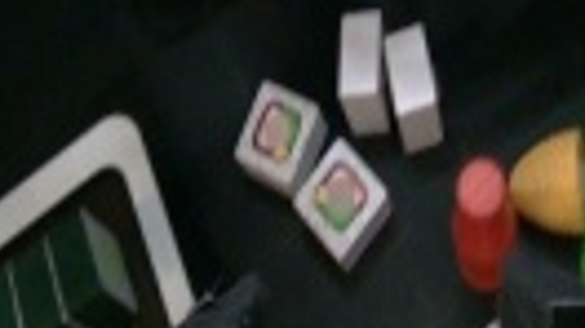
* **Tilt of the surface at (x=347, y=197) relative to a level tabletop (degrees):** 1°
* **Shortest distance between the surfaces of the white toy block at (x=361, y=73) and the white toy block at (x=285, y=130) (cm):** 1.1 cm
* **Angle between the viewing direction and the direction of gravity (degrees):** 31°
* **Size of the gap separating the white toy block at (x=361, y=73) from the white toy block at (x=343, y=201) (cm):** 1.1 cm
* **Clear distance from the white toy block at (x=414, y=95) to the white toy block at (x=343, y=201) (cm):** 2.1 cm
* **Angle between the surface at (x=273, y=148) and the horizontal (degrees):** 3°
